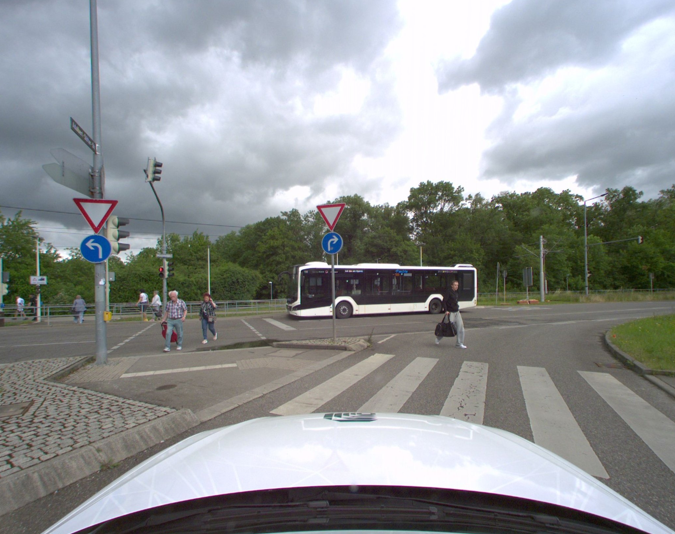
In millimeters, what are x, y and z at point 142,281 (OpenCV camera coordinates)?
(-18558, 1474, 30939)

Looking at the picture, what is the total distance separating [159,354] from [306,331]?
5.11 meters

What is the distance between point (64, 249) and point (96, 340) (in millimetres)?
32661

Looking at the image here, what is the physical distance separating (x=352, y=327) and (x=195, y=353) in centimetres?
643

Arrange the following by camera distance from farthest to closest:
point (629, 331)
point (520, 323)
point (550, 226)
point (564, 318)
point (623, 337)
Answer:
point (550, 226) > point (564, 318) > point (520, 323) > point (629, 331) > point (623, 337)

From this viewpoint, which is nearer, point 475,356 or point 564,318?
point 475,356

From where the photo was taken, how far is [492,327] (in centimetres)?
1204

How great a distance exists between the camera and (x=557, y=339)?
906cm

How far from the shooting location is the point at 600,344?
27.0ft

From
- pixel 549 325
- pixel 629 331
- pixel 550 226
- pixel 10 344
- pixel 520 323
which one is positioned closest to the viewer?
pixel 629 331

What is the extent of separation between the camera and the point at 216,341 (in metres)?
10.1

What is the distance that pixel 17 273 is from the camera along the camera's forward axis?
2800 cm

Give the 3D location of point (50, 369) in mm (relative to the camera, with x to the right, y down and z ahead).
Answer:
(-5288, 1875, 5875)

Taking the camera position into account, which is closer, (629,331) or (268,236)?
(629,331)

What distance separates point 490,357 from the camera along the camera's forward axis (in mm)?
6907

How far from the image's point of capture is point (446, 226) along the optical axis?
254 ft

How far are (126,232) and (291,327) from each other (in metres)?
7.25

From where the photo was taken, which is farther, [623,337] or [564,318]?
[564,318]

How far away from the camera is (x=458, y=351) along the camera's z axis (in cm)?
758

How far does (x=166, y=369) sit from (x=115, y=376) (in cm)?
82

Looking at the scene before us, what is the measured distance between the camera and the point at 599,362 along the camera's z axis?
20.6 ft

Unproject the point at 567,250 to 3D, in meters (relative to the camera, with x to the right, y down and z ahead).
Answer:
(39.86, -2.78, 54.38)

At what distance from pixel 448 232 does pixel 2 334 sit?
68228 mm
